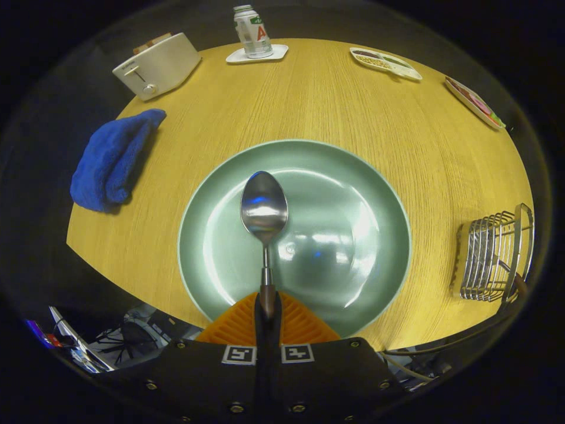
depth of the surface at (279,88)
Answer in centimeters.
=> 23.8
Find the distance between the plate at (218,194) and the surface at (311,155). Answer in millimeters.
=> 104
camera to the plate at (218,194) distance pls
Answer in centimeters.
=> 18.4
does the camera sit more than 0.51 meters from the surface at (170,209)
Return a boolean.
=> false
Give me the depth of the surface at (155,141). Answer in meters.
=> 0.237
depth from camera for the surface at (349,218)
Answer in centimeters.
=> 17.1
